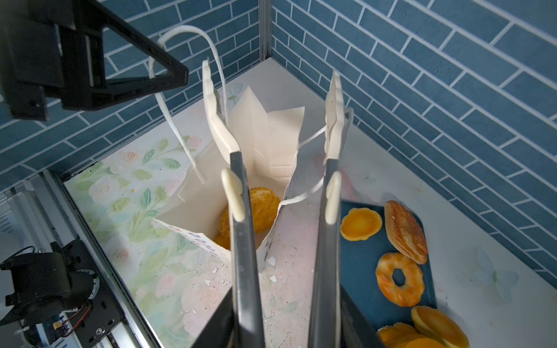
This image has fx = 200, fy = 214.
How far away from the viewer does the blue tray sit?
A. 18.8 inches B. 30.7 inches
A
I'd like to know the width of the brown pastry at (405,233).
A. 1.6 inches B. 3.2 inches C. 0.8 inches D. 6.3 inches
B
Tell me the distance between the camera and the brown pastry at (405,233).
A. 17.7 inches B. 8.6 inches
A
